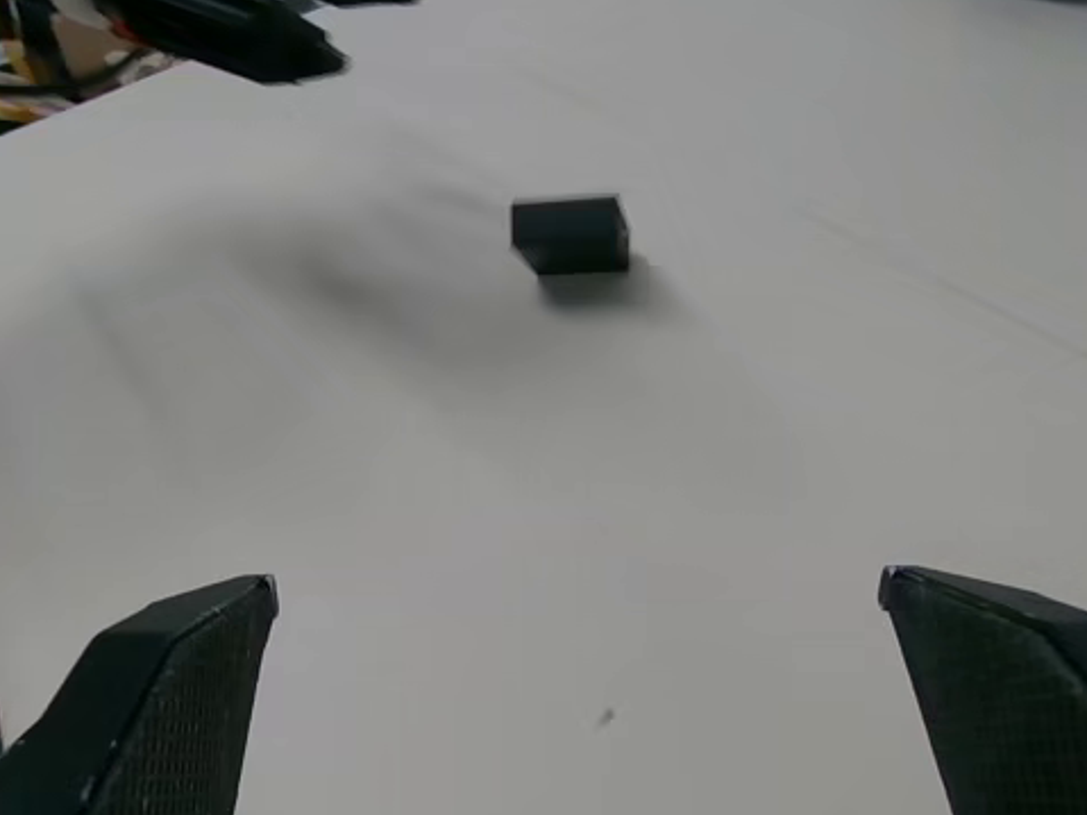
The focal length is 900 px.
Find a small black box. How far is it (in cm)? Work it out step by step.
Location: (559, 234)
Edges: (515, 239), (628, 232)
Apparent size = sqrt((628 - 515)^2 + (239 - 232)^2) = 113 px
Real size: about 4.6 cm
Depth = focal length * real size / apparent size = 900 * 4.6 / 113 = 36.6 cm
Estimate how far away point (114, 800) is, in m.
0.061
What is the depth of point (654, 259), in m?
0.389
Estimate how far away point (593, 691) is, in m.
0.246
